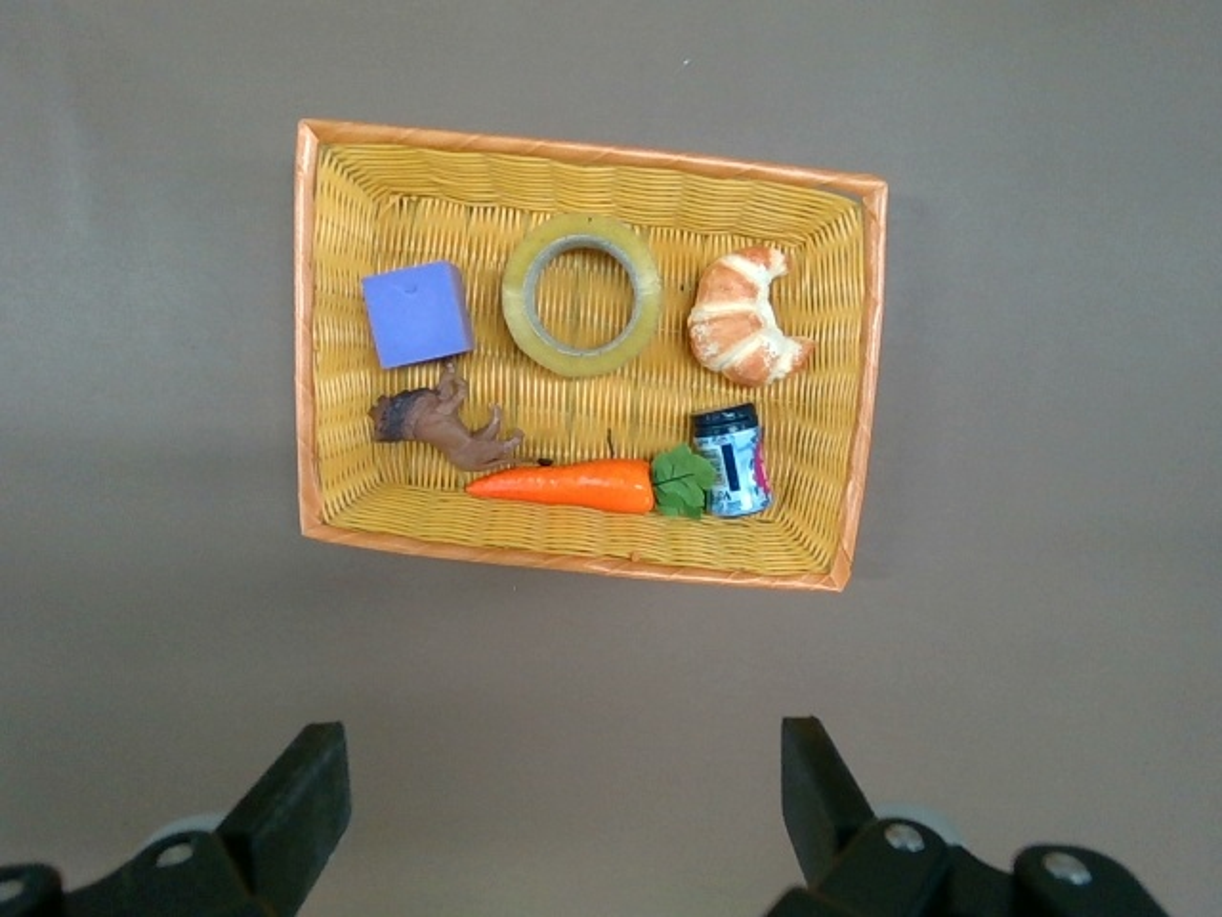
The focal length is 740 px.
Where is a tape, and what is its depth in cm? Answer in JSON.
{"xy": [569, 230], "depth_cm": 50.3}
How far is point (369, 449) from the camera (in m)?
0.56
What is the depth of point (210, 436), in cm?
57.3
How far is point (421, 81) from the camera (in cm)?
53.8
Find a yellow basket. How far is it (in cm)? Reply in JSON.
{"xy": [392, 199], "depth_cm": 53.6}
